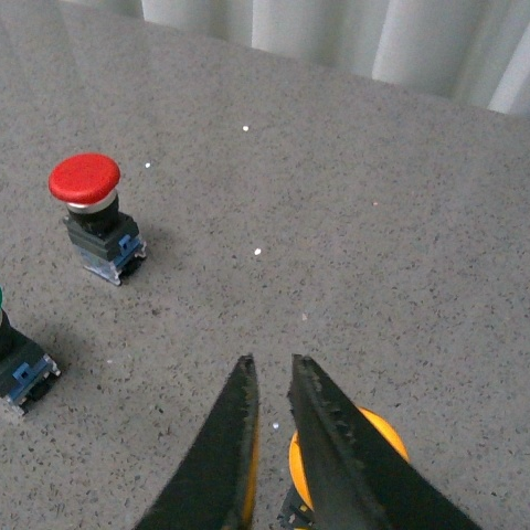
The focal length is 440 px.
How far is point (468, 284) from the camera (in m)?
0.271
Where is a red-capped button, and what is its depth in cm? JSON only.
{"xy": [84, 179], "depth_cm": 23.3}
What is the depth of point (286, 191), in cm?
32.9
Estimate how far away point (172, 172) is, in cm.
34.8
